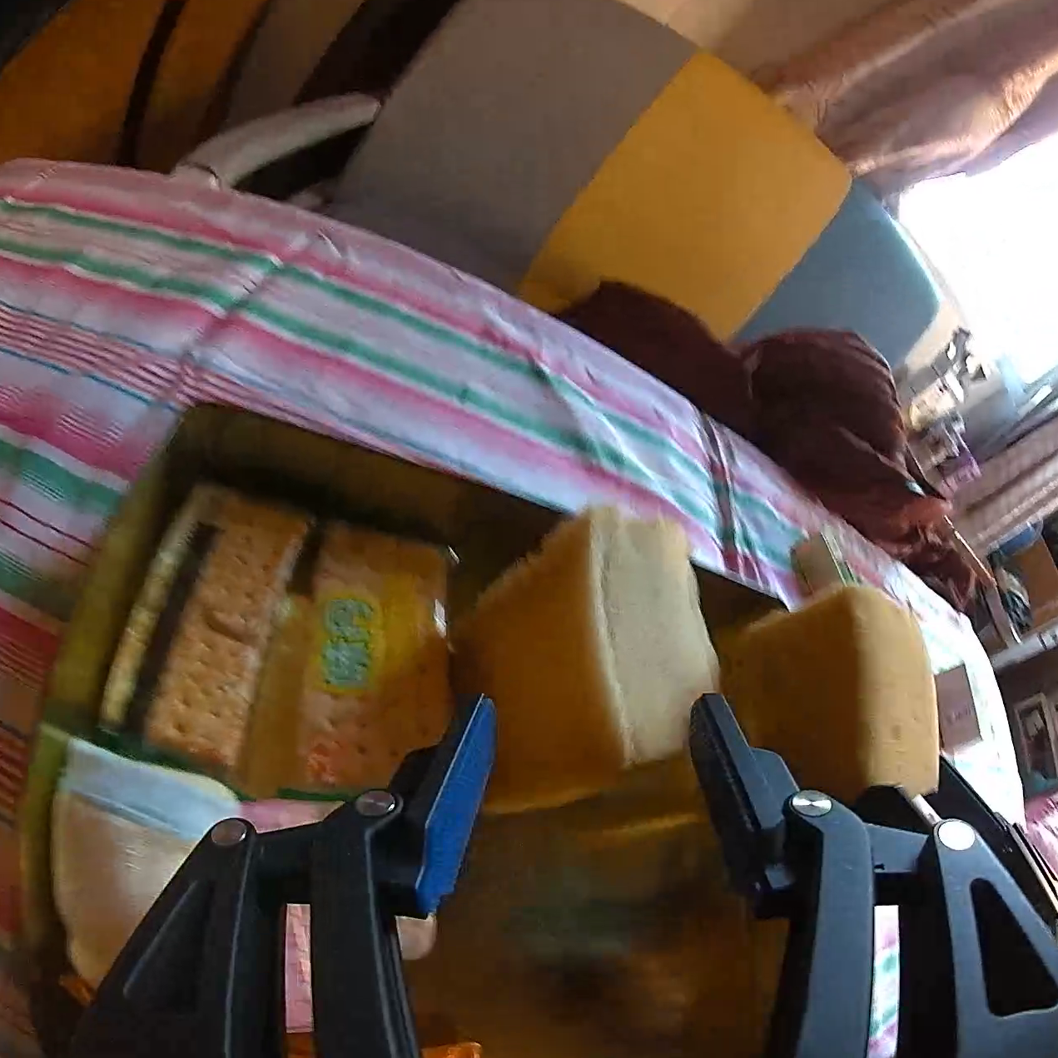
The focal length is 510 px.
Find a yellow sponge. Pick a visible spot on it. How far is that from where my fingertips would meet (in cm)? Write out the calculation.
Where the fingertips would meet: at (589, 702), depth: about 13.1 cm
Yellow sponge: at (591, 650), depth: about 12.2 cm
Forward = object depth - fingertip depth = 12.2 - 13.1 = -0.9 cm
Right of the fingertips: about 0.0 cm
Down from the fingertips: about -1.5 cm
Total distance = sqrt(forward^2 + right^2 + down^2) = sqrt((-0.9)^2 + 0.0^2 + (-1.5)^2) = 1.7 cm
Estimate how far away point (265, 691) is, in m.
0.123
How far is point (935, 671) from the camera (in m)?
0.516
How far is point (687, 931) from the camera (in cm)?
17.6
